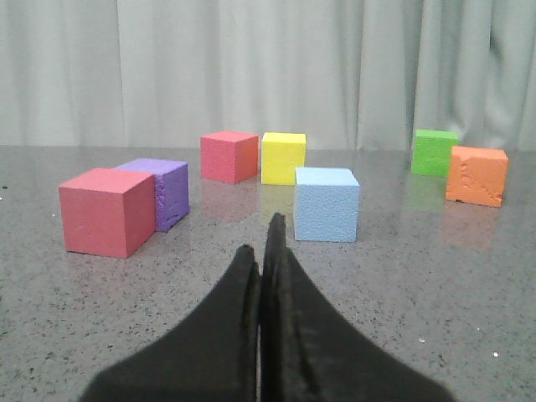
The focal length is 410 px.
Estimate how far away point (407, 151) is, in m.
0.801
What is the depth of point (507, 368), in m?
0.245
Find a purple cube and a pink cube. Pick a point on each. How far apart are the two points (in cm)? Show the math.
Purple cube: pixel (170, 173), depth: about 41.5 cm
Pink cube: pixel (229, 152), depth: about 56.3 cm
Difference across the image: about 5.6 cm
Depth difference = 56.3 - 41.5 = 14.8 cm
Distance = sqrt(difference across the image^2 + depth difference^2) = sqrt(5.6^2 + 14.8^2) = 15.8 cm
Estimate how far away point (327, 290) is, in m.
0.320
